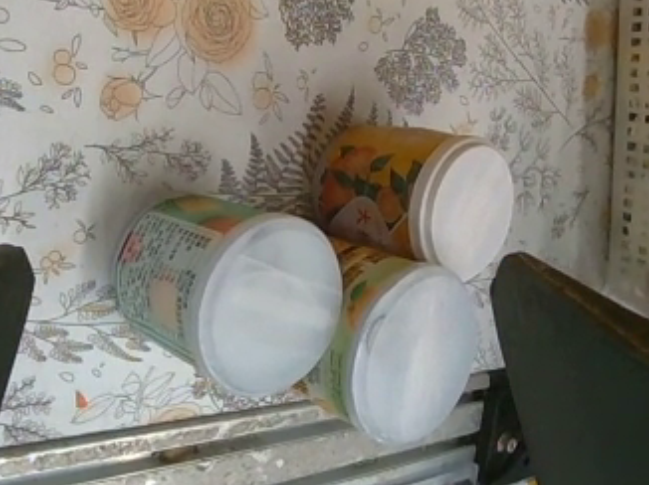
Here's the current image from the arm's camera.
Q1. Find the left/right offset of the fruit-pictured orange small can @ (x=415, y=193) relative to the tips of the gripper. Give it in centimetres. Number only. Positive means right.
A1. 6.6

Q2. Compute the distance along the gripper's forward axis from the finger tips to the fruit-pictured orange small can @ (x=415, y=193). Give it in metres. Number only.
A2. 0.123

